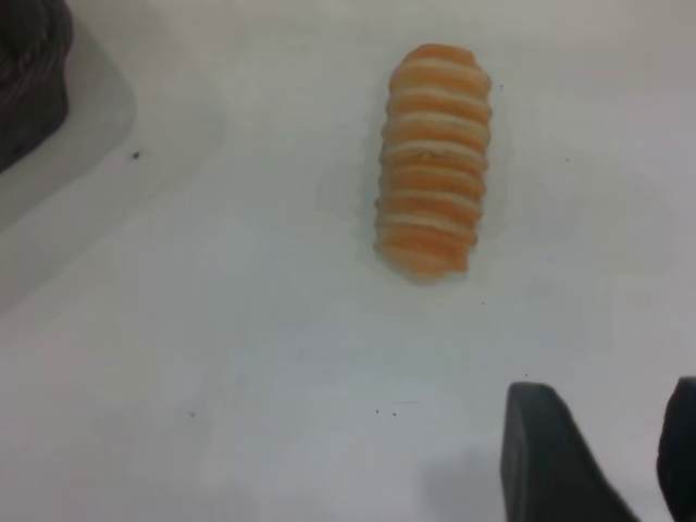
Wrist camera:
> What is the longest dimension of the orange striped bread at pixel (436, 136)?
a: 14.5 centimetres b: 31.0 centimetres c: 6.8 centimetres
a
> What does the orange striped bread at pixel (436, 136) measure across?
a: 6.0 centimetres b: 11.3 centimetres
a
